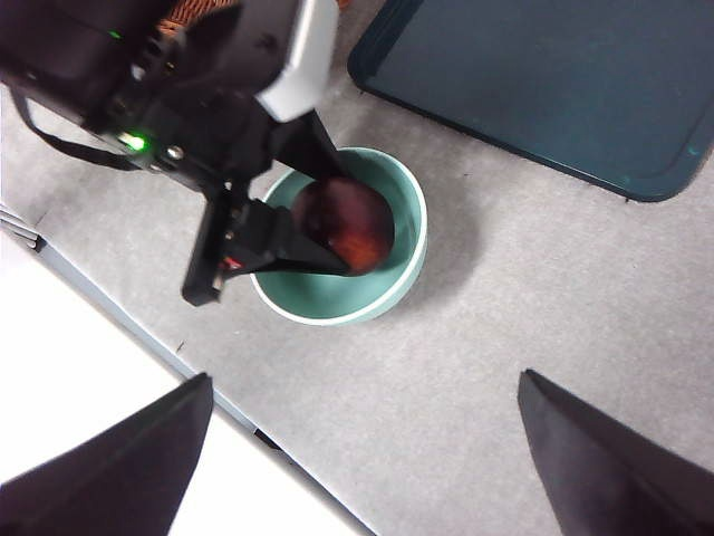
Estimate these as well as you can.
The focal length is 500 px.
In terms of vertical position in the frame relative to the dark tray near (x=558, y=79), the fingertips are further down.
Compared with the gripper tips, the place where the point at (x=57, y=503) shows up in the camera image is lower.
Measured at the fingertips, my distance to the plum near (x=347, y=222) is 17.7 centimeters.
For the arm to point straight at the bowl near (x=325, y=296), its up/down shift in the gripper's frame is 7.0 centimeters down.
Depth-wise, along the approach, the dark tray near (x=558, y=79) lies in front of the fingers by 27.1 centimeters.
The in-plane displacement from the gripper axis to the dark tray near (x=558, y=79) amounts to 13.4 centimeters right and 6.6 centimeters up.
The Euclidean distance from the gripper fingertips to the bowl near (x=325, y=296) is 22.0 centimeters.
